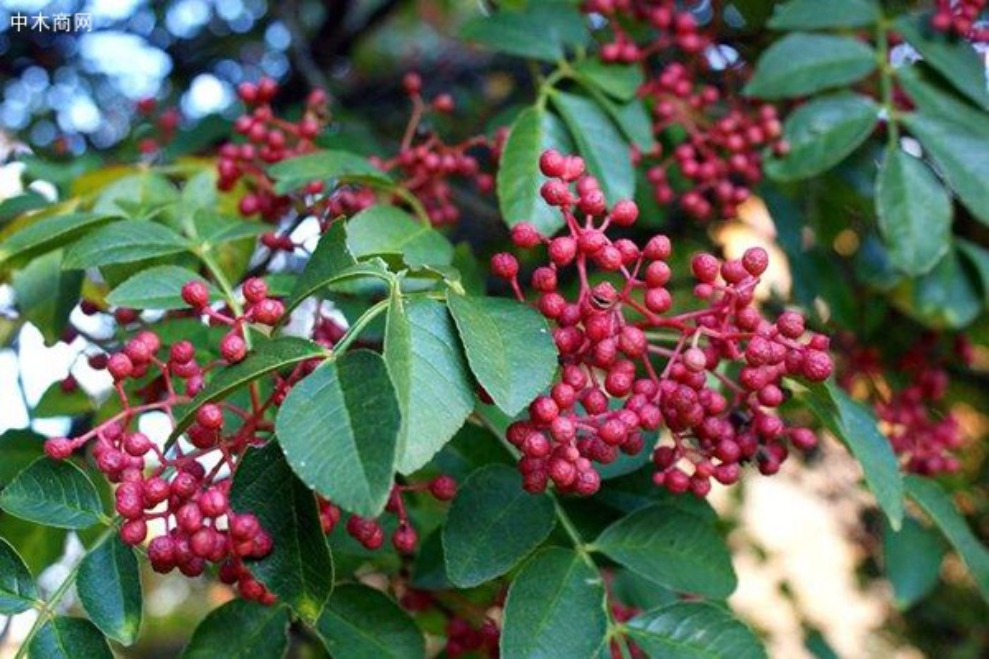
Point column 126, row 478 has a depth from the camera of 36 centimeters.
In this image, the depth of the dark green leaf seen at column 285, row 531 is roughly 35 centimeters.
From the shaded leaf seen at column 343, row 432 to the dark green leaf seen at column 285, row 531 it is 4 centimeters.
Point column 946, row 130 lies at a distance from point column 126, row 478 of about 27 centimeters.
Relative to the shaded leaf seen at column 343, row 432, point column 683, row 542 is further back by 9 centimeters.
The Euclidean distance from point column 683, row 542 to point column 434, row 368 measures 10 centimeters.
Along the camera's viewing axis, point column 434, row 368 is 35 centimeters out.
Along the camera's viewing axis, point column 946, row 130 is 52 centimeters out.
